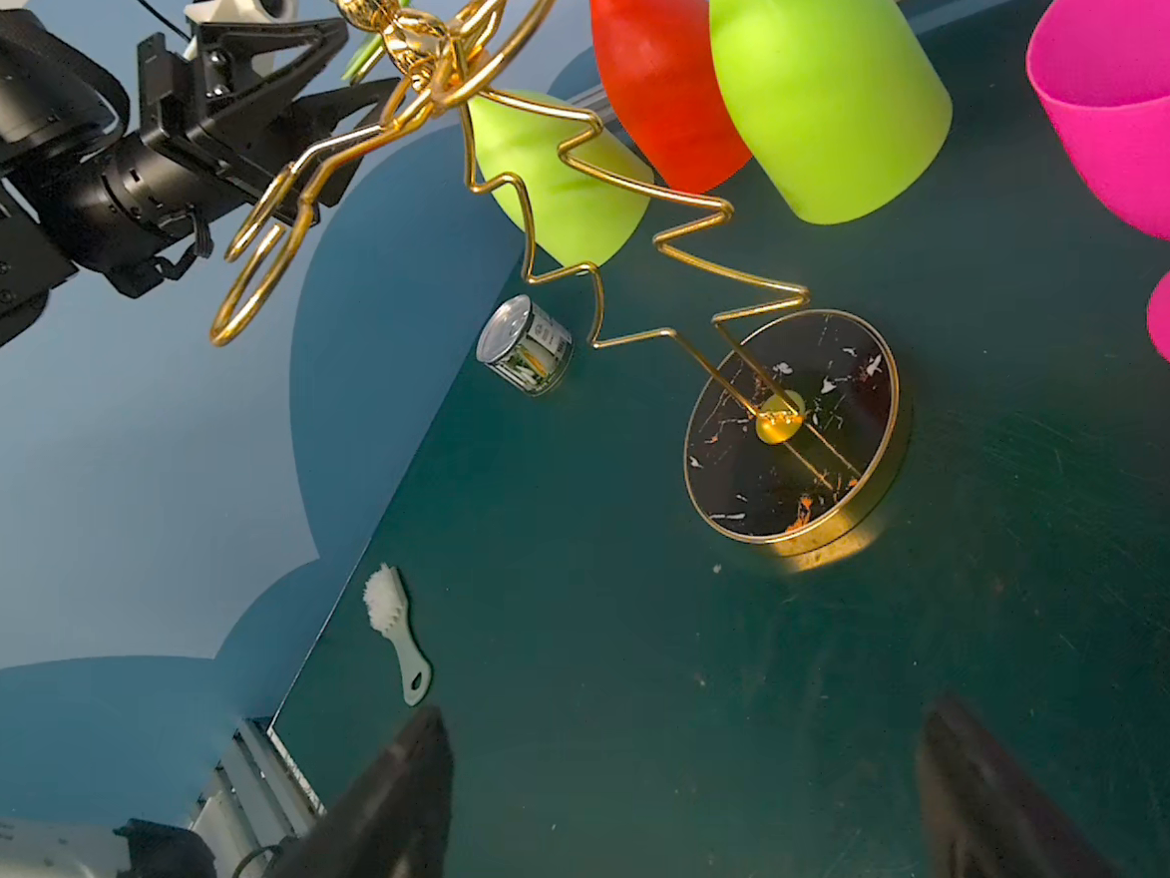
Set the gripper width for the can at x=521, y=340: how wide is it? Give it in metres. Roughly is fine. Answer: 0.09 metres
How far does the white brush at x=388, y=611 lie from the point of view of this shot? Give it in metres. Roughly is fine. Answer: 0.63 metres
